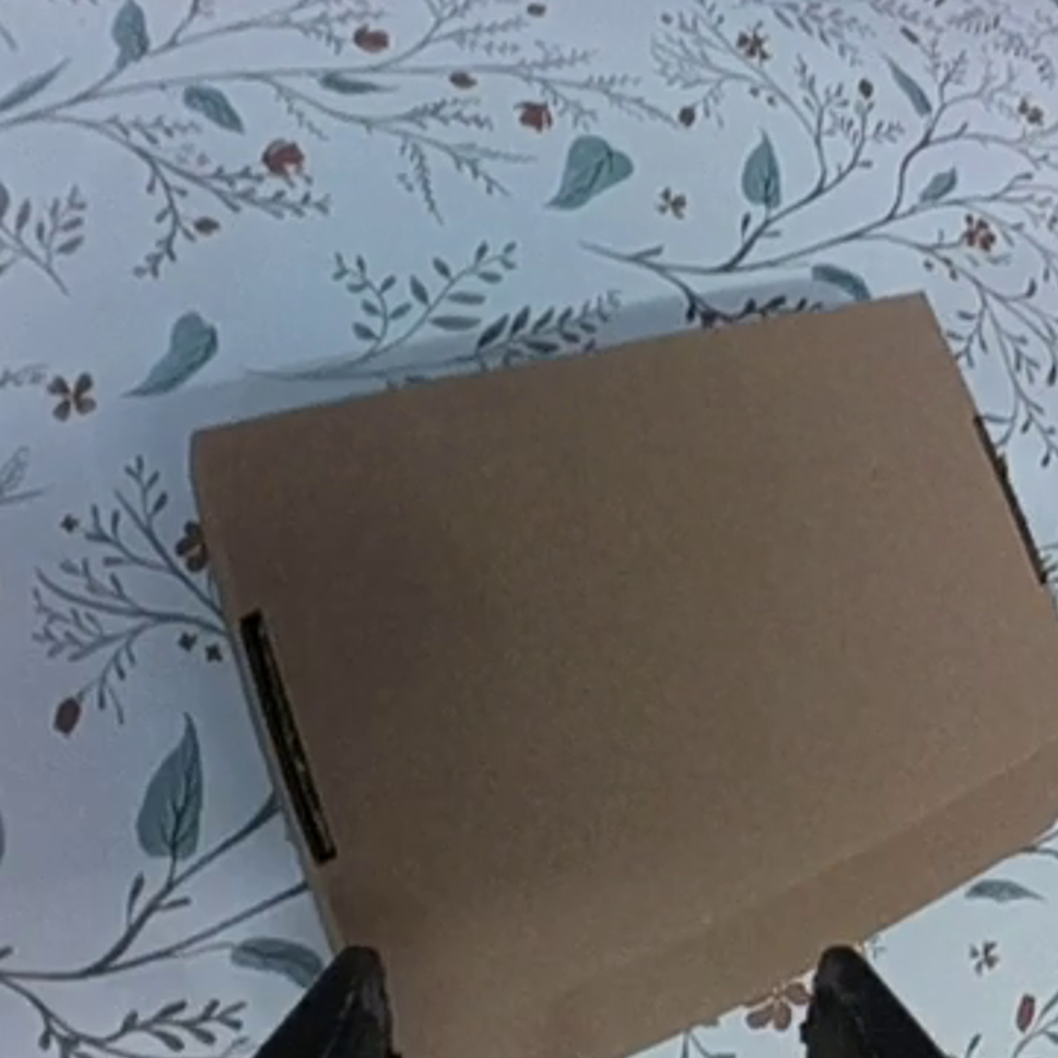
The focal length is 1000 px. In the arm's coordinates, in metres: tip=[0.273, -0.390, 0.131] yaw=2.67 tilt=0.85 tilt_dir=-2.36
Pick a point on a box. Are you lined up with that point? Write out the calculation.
Box: at (660, 663)
Going straight down, the gripper lands at: (434, 929)
Gap right in the picture ≈ 0.046 m
Gap up in the picture ≈ 0.056 m
Picture right, in the arm's axes = (cos(yaw), sin(yaw)) = (cos(2.67), sin(2.67)) = (-0.891, 0.454)
Picture up, in the arm's axes = (-sin(yaw), cos(yaw)) = (-0.454, -0.891)
Move = gap right * picture right + gap up * picture up = 0.046 * (-0.891, 0.454) + 0.056 * (-0.454, -0.891) = (-0.066, -0.029) m
Target = tip + move = (0.273, -0.390) + (-0.066, -0.029) = (0.207, -0.419) m
Distance to move = sqrt((-0.066)^2 + (-0.029)^2) = 0.072 m
Lined up (within 0.02 m)? 0.072 >= 0.02, so no
